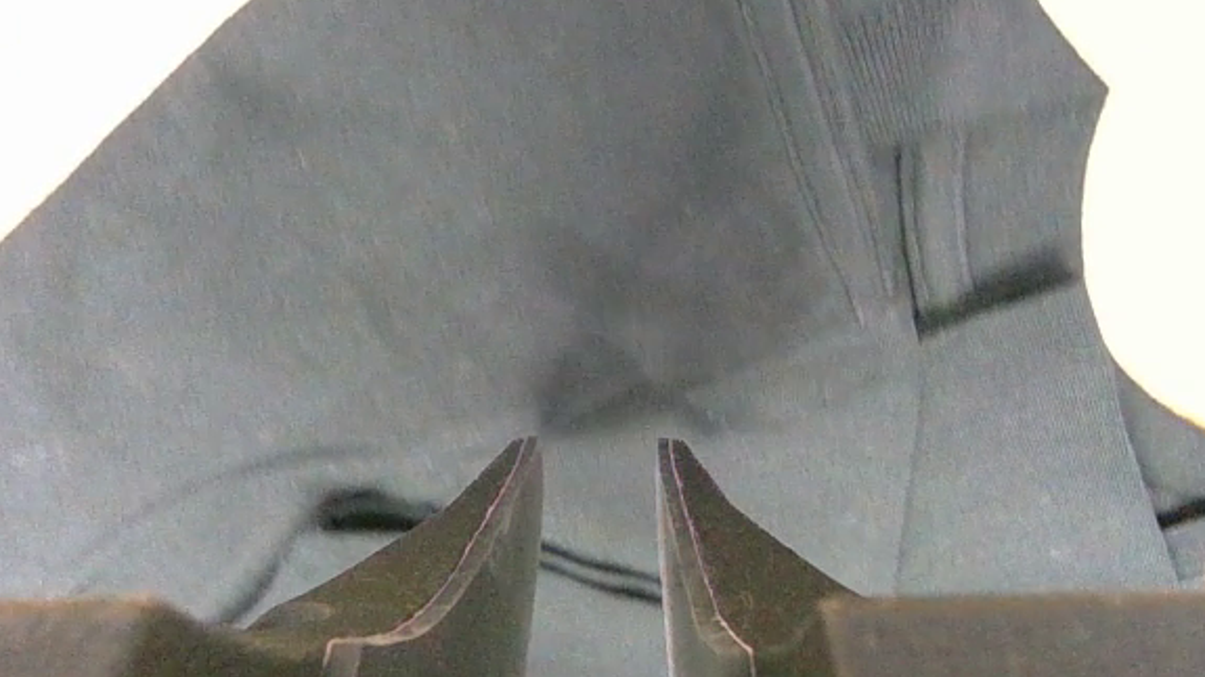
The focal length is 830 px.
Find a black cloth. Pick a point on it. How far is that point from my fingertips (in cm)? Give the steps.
Where the fingertips would meet: pixel (596, 459), depth: about 14.9 cm
Black cloth: pixel (612, 147), depth: about 13.8 cm
Forward = object depth - fingertip depth = 13.8 - 14.9 = -1.1 cm
Right of the fingertips: about 0.3 cm
Down from the fingertips: about -5.4 cm
Distance = sqrt(forward^2 + right^2 + down^2) = sqrt((-1.1)^2 + 0.3^2 + (-5.4)^2) = 5.5 cm
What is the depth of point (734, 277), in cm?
15.3
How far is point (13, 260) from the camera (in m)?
0.15
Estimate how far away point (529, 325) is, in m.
0.16
